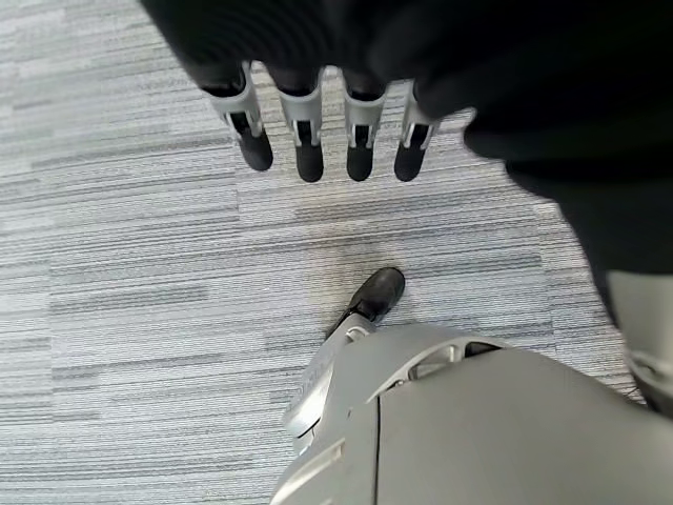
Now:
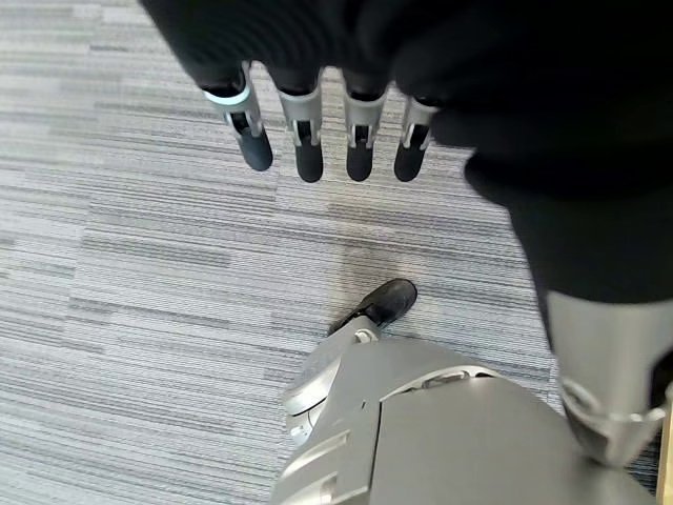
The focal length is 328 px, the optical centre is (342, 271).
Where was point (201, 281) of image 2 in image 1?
[183, 319]
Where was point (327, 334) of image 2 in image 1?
[323, 341]
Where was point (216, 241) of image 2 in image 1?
[188, 275]
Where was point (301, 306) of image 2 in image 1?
[291, 320]
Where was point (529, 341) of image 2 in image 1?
[525, 299]
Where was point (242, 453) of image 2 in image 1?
[267, 484]
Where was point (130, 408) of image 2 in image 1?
[141, 467]
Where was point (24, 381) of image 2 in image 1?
[25, 466]
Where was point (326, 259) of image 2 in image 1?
[306, 266]
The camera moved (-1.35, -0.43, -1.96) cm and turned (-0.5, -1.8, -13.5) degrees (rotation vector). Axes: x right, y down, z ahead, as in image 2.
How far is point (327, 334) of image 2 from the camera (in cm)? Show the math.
Match in image 1: (323, 341)
Lens distortion: small
With the camera's turn undone = (323, 341) rotated by (0.5, 1.8, 13.5) degrees = (318, 333)
Shift in x = 318 - 327 = -9 px, too small to triangulate
Depth ≈ 62.0 cm
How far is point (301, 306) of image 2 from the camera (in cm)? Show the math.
Match in image 1: (291, 320)
Lens distortion: small
With the camera's turn undone = (291, 320) rotated by (0.5, 1.8, 13.5) degrees = (292, 305)
Shift in x = 292 - 301 = -9 px, too small to triangulate
Depth ≈ 62.8 cm
